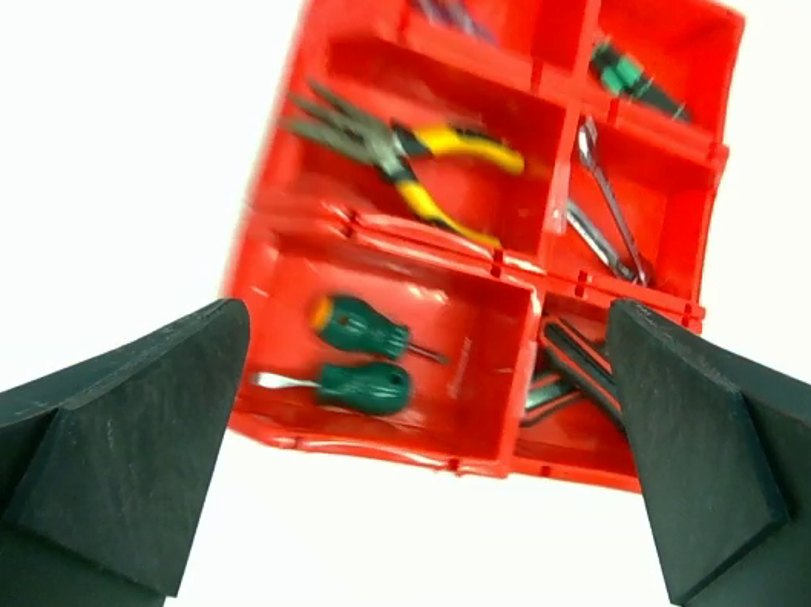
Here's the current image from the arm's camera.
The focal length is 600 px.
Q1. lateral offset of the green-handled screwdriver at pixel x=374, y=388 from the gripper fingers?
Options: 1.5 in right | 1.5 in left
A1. 1.5 in left

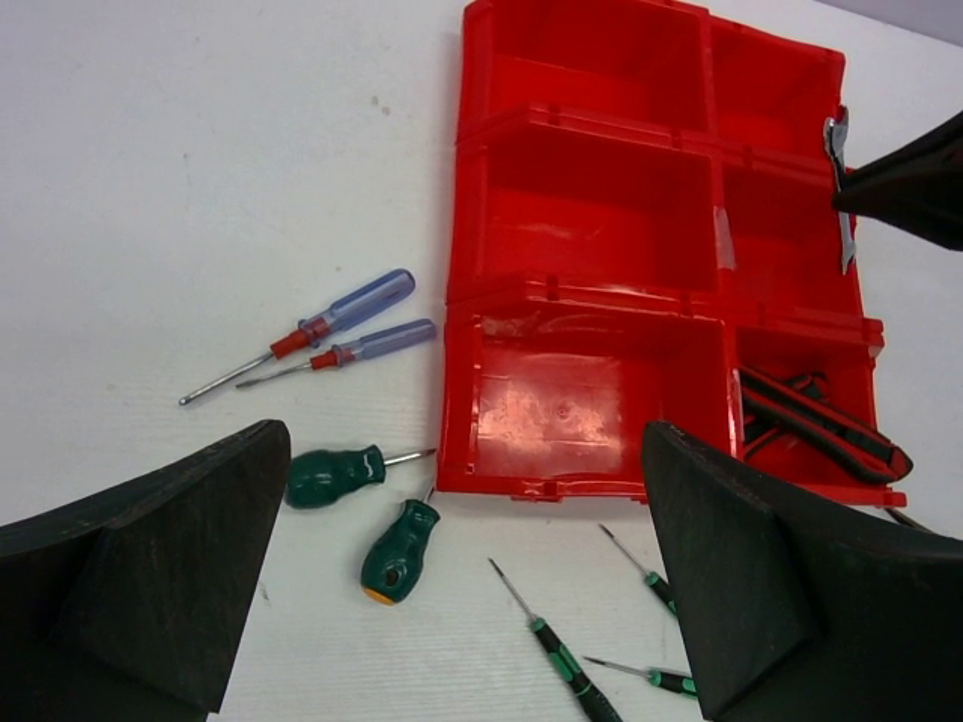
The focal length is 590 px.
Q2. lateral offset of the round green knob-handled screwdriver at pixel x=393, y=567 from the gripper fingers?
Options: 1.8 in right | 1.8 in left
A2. 1.8 in left

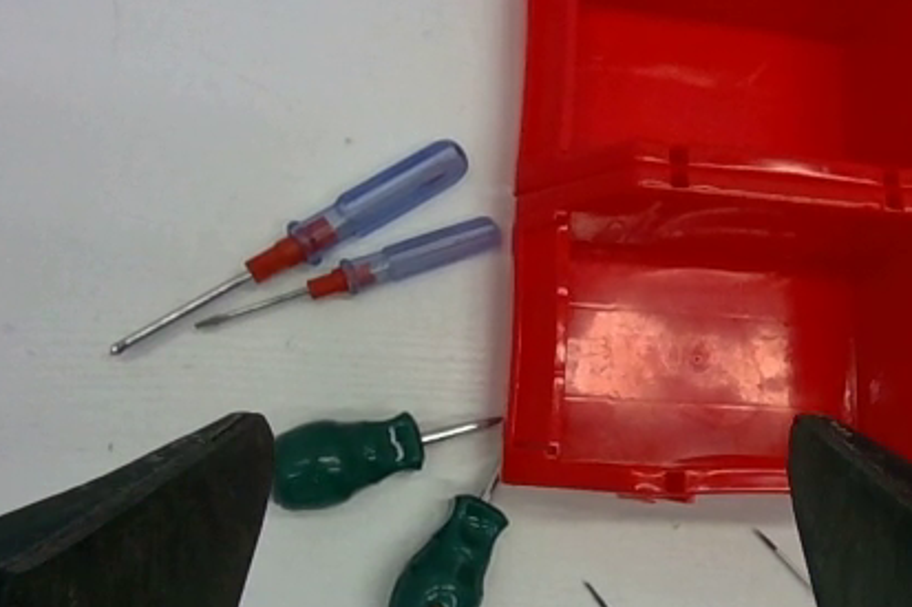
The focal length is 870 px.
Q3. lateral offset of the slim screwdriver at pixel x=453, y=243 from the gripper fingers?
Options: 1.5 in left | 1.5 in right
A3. 1.5 in left

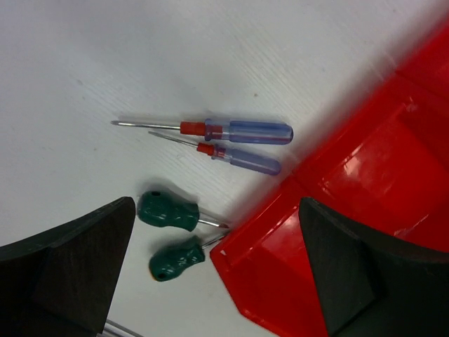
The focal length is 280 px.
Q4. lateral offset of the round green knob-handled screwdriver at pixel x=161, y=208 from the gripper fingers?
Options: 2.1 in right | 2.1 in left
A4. 2.1 in left

